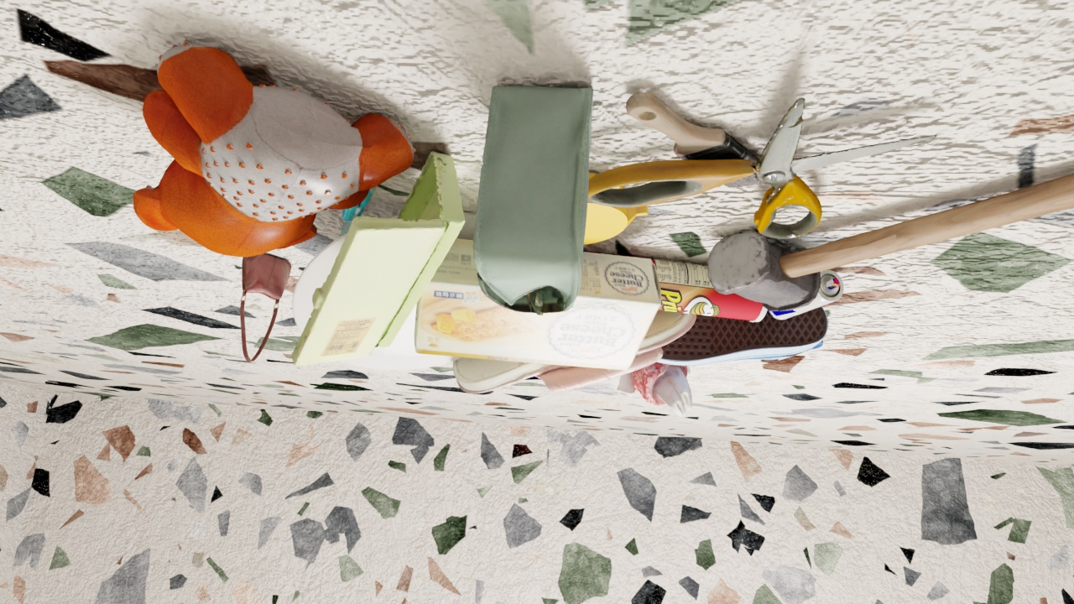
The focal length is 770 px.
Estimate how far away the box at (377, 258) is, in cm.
59.5
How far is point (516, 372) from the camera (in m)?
0.810
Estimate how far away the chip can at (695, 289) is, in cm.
75.9
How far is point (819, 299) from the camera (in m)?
0.776
